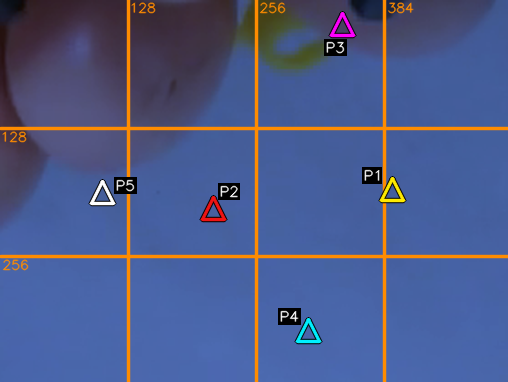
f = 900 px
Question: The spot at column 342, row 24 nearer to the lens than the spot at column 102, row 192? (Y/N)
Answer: Y.

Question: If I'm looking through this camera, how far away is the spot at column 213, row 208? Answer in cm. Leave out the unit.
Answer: 31.4

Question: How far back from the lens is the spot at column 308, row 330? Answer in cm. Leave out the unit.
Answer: 39.2

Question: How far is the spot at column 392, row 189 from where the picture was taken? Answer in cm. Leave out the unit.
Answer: 31.4

